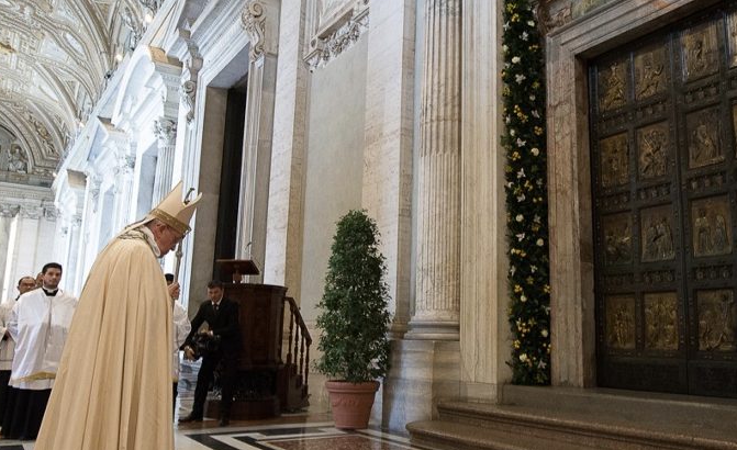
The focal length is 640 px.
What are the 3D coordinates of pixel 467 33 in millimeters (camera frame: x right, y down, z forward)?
(969, -1858, 6242)

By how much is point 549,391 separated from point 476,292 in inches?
43.0

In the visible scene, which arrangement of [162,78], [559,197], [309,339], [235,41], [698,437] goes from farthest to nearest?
[162,78]
[235,41]
[309,339]
[559,197]
[698,437]

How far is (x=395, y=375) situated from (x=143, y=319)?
3740mm

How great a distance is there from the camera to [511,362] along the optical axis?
548 centimetres

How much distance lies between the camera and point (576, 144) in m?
5.72

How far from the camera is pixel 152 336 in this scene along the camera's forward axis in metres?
2.44

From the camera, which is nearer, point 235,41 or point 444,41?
point 444,41

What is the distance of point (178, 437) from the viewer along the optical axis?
204 inches

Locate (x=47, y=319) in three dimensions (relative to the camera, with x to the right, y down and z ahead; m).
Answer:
(-2.49, 0.75, 5.25)

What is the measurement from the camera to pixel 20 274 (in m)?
31.2

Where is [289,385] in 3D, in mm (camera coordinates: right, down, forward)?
(-852, 1762, 7088)

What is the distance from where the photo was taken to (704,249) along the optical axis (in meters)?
4.79

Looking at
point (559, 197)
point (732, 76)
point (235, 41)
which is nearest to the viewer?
point (732, 76)

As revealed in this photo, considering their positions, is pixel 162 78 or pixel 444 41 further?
pixel 162 78

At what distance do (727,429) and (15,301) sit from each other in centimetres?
568

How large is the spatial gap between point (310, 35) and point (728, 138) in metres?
6.12

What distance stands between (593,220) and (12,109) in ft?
107

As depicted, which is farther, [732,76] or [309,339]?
[309,339]

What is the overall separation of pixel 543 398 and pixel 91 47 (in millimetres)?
23469

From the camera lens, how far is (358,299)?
5672 millimetres

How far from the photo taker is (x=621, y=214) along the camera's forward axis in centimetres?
549

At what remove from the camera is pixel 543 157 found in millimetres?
5862
